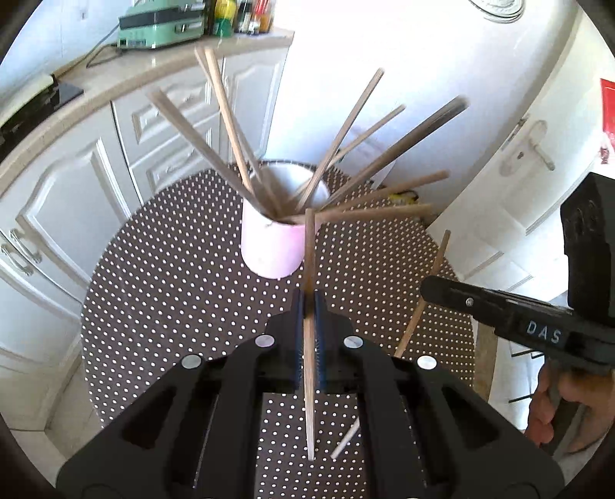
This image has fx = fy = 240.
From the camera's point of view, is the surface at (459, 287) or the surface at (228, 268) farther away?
The surface at (228, 268)

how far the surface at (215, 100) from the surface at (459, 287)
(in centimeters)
85.6 cm

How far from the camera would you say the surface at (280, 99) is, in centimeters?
103.2 cm

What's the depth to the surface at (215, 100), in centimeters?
67.7 cm

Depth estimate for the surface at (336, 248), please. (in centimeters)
32.8 cm

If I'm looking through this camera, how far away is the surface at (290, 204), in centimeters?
23.9 cm

